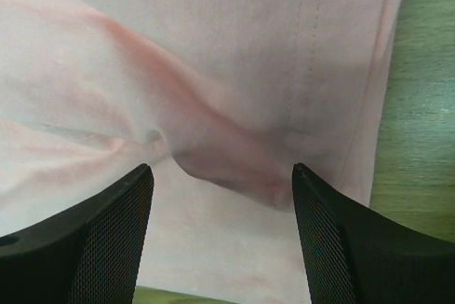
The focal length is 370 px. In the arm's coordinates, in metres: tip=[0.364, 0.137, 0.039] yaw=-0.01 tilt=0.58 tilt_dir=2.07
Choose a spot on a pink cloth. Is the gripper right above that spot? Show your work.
Pink cloth: pixel (208, 46)
Spot straight below the gripper: (230, 156)
Gap right in the image ≈ -0.007 m
Gap up in the image ≈ 0.048 m
Image right, in the arm's axes = (cos(yaw), sin(yaw)) = (cos(-0.01), sin(-0.01)) = (1.000, -0.010)
Image up, in the arm's axes = (-sin(yaw), cos(yaw)) = (0.010, 1.000)
Move = gap right × image right + gap up × image up = -0.007 × (1.000, -0.010) + 0.048 × (0.010, 1.000) = (-0.007, 0.048) m
New position = tip + move = (0.364, 0.137) + (-0.007, 0.048) = (0.357, 0.185) m
Distance to move = √((-0.007)² + 0.048²) = 0.049 m
Lined up (within 0.02 m)? 0.049 ≥ 0.02, so no
